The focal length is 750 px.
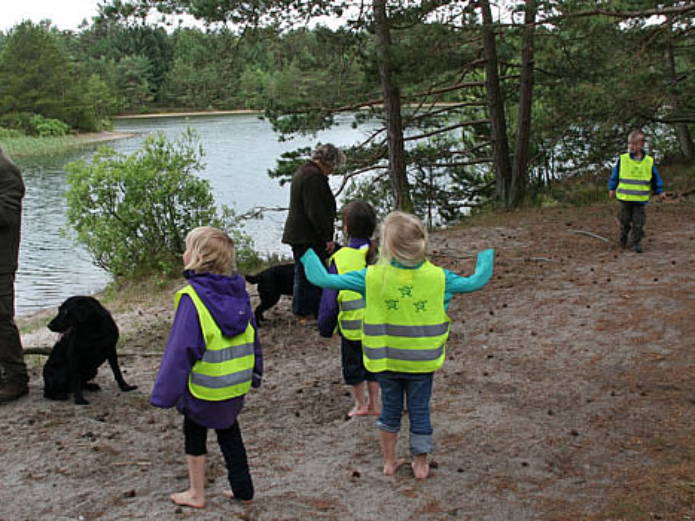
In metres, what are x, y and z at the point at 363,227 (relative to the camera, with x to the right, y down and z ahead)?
(0.10, -0.22, 4.81)

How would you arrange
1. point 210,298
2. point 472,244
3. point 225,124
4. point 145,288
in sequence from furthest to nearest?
1. point 225,124
2. point 145,288
3. point 472,244
4. point 210,298

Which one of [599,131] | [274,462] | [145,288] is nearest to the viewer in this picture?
[274,462]

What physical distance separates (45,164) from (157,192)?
93.9ft

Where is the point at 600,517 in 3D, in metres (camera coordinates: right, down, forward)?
(1.18, 1.20, 3.54)

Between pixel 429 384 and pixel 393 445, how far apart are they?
423 millimetres

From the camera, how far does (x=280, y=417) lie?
5393mm

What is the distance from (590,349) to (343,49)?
8590 mm

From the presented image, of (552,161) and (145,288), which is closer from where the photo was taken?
(145,288)

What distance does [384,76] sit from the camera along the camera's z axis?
42.3 ft

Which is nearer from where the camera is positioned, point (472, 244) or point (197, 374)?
point (197, 374)

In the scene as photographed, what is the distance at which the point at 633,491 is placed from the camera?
3778 mm

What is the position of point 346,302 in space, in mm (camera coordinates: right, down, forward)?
(-10, 264, 4649)

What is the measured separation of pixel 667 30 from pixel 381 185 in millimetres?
7120

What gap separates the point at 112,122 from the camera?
6935cm

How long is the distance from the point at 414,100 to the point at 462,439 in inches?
505

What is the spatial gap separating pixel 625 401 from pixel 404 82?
26.9ft

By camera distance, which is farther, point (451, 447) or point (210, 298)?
point (451, 447)

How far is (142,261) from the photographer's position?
1458 centimetres

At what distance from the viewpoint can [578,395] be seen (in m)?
5.27

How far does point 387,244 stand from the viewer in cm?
381

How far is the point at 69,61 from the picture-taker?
2657 inches

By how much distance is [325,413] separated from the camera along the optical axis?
17.6ft
